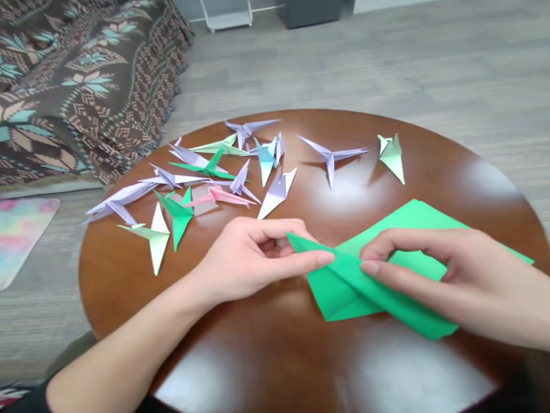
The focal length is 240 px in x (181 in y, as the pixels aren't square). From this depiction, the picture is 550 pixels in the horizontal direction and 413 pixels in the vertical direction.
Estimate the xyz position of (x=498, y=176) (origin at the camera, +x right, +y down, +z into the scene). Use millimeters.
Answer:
(305, -54, 342)

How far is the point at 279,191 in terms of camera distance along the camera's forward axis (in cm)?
34.0

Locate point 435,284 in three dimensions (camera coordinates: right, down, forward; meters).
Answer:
(0.096, 0.063, 0.140)

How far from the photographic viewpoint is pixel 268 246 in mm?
211

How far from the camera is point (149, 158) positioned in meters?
0.423

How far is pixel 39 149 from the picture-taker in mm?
952

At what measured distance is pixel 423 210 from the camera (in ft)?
1.018

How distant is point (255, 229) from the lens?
0.594 feet

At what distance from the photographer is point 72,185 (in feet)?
3.842

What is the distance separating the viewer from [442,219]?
29.7 centimetres

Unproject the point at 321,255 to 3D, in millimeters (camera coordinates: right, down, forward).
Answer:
(34, 48, 169)

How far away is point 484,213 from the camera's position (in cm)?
30.8
